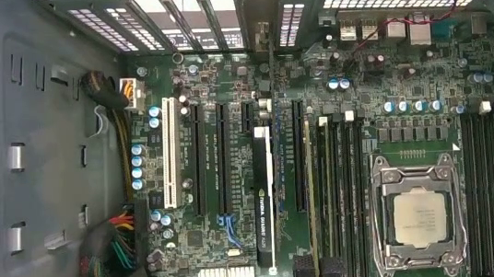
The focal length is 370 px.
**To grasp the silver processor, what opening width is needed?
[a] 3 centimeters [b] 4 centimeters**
b

